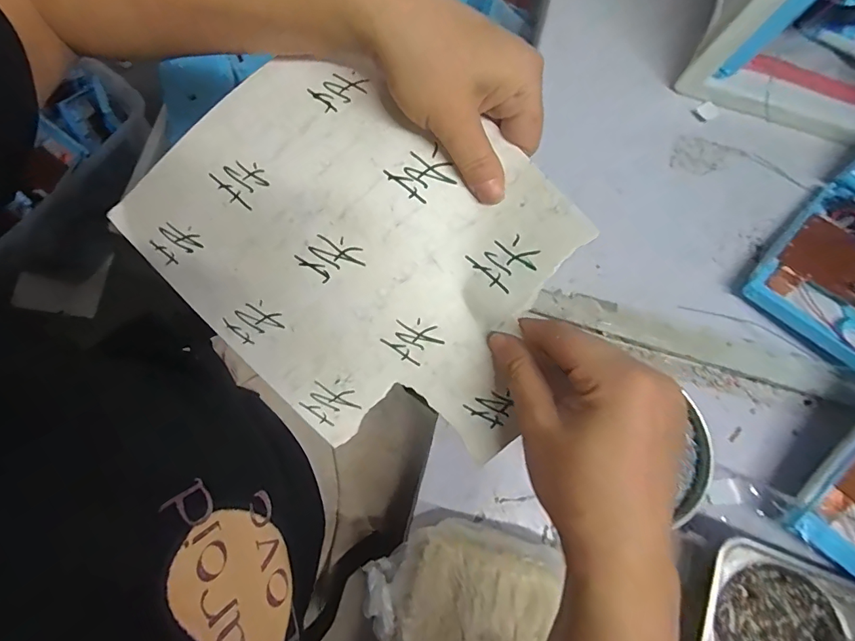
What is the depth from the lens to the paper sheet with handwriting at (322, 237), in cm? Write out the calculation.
Edges: (198, 122), (514, 438)
Physical size parallel to the image plane ≈ 27.4 cm
Size in the image = √((514 − 198)² + (438 − 122)²) = 447 px
Focal length ≈ 440 px
Distance = focal length × physical size / size in the image = 440 × 27.4 / 447 = 27.0 cm
